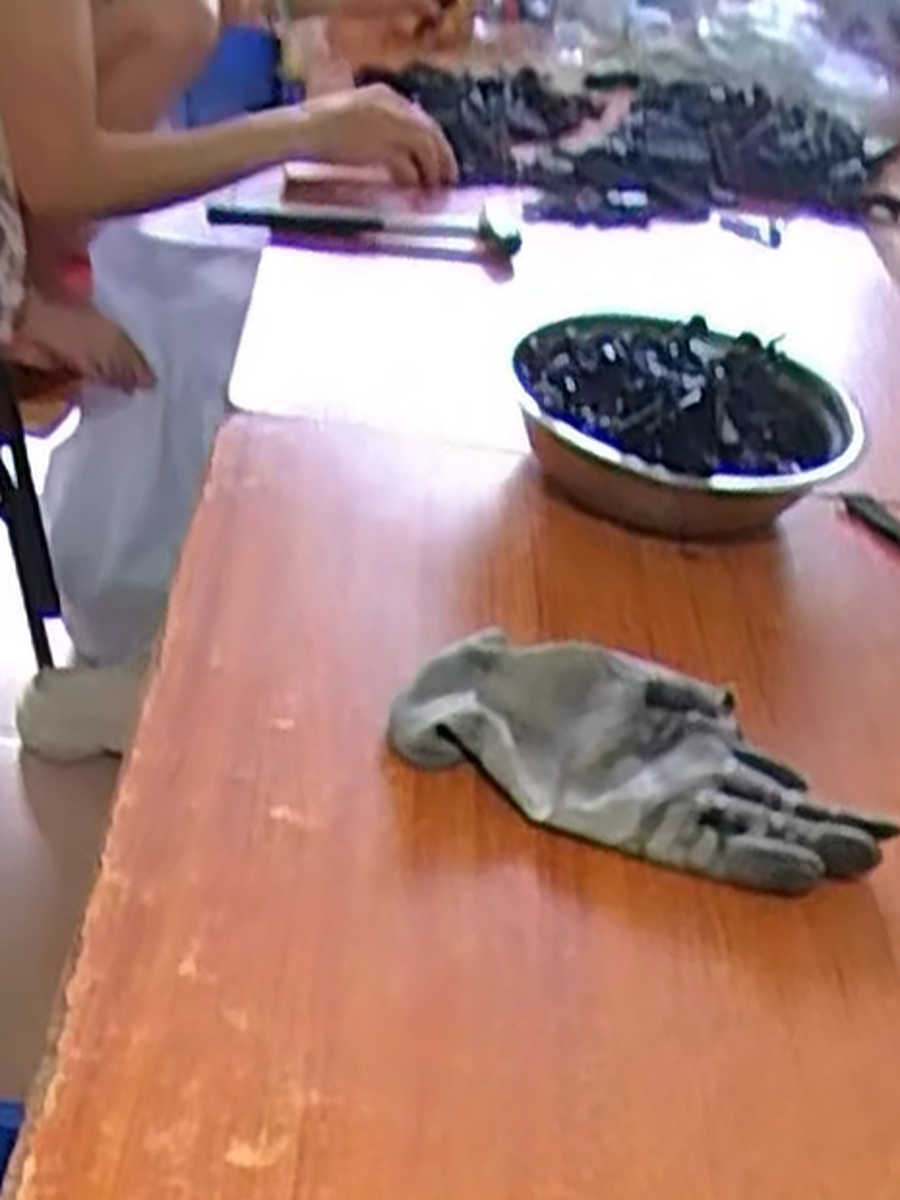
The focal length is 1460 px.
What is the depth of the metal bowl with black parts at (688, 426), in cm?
84.3
